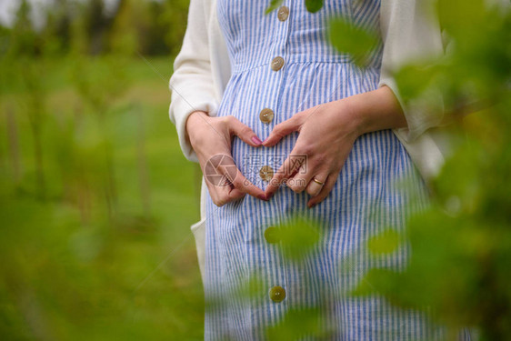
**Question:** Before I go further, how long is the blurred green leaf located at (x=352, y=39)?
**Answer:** 2.0 inches

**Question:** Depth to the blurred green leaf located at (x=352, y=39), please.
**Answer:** 26.6 inches

